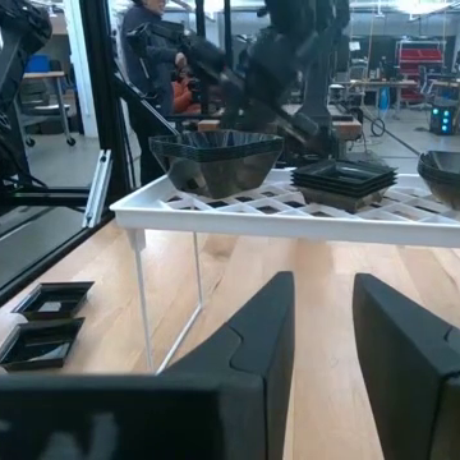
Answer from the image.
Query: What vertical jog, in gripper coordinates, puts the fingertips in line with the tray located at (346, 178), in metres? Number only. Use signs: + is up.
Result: -0.022
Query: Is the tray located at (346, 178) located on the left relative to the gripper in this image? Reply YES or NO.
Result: NO
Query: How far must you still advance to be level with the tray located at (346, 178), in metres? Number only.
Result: 0.235
